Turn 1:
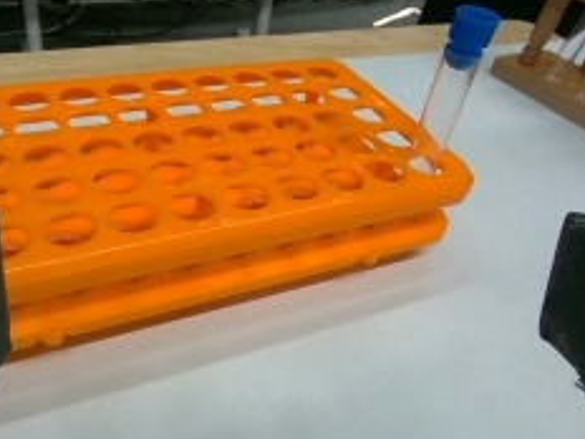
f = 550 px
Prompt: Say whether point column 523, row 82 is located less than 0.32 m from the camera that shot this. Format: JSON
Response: {"estimate": false}

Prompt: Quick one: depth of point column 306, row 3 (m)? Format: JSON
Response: {"estimate_m": 2.43}

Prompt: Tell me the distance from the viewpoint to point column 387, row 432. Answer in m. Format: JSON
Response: {"estimate_m": 0.20}

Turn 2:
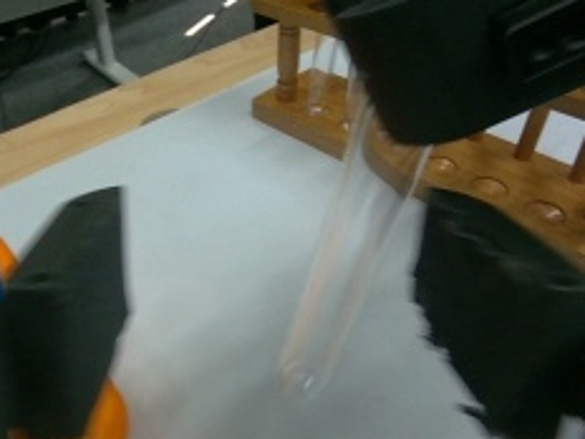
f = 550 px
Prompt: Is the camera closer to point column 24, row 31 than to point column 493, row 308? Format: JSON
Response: {"estimate": false}

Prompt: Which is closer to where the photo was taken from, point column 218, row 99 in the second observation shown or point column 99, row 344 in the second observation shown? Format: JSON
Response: {"estimate": "point column 99, row 344 in the second observation shown"}

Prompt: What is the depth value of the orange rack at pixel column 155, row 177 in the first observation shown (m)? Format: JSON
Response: {"estimate_m": 0.21}

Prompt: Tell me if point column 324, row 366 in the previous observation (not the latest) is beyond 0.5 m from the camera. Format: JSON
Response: {"estimate": false}

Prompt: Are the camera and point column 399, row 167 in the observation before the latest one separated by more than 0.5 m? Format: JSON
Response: {"estimate": false}

